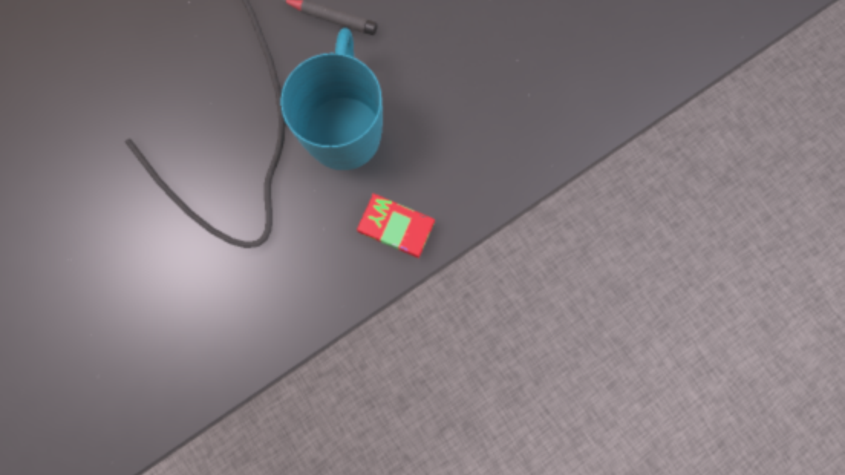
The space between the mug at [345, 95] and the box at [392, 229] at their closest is 1.3 inches.
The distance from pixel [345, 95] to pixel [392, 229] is 5.6 inches.
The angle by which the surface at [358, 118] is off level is 0 deg.
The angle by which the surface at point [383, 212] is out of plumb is 90 deg.
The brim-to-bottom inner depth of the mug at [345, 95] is 3.0 inches.
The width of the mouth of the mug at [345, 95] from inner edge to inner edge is 3.2 inches.
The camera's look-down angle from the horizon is 80 deg.
